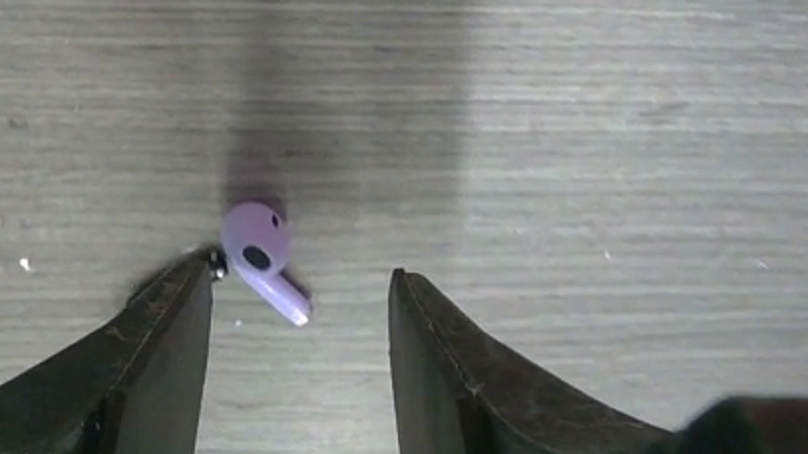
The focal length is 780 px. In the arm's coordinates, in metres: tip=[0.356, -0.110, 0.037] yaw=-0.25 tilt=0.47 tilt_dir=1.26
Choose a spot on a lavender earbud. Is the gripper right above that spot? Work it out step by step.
Lavender earbud: at (255, 233)
Where the gripper would land: (293, 238)
Error right in the picture: about -0.008 m
Error up in the picture: about 0.002 m
Picture right, in the arm's axes = (cos(yaw), sin(yaw)) = (cos(-0.25), sin(-0.25)) = (0.969, -0.247)
Picture up, in the arm's axes = (-sin(yaw), cos(yaw)) = (0.247, 0.969)
Move = error right * picture right + error up * picture up = -0.008 * (0.969, -0.247) + 0.002 * (0.247, 0.969) = (-0.007, 0.004) m
New position = tip + move = (0.356, -0.110) + (-0.007, 0.004) = (0.349, -0.106) m
Length of the move = sqrt((-0.007)^2 + 0.004^2) = 0.008 m
Lined up (within 0.02 m)? 0.008 < 0.02, so yes
